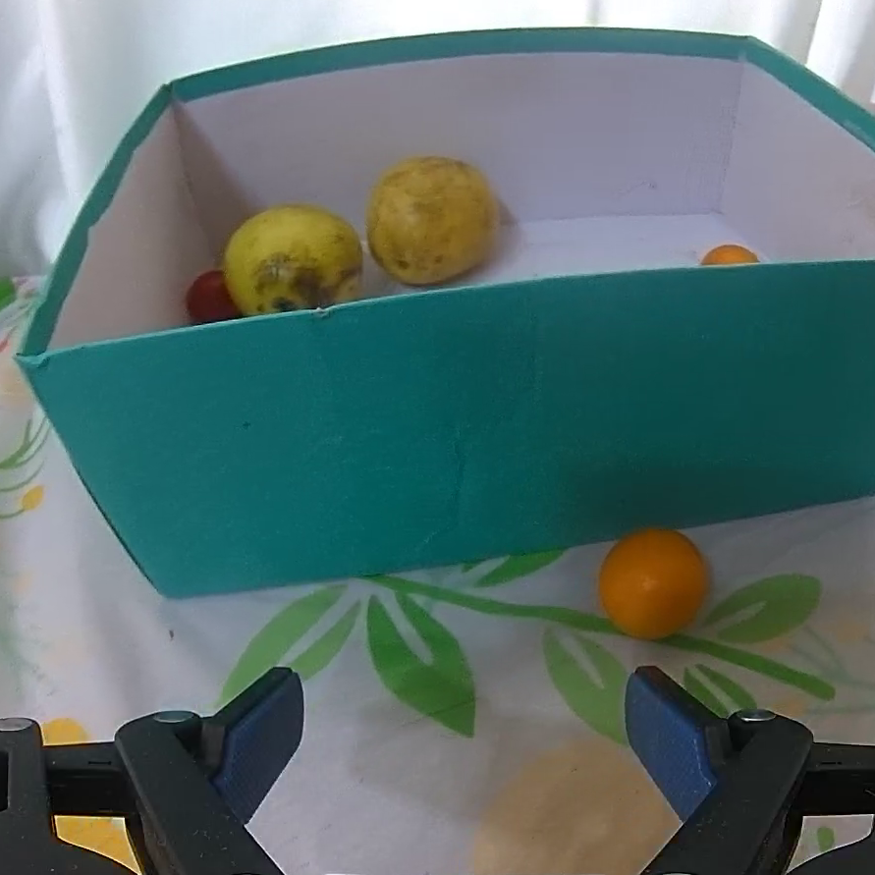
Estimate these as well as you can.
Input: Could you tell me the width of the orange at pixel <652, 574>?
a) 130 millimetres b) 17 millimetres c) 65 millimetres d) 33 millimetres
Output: d
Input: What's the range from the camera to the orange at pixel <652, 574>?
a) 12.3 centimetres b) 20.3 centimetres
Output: b
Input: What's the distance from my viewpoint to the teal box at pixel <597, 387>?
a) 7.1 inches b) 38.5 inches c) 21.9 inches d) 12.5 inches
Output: a
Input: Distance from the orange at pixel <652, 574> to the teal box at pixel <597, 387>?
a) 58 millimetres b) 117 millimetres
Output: a
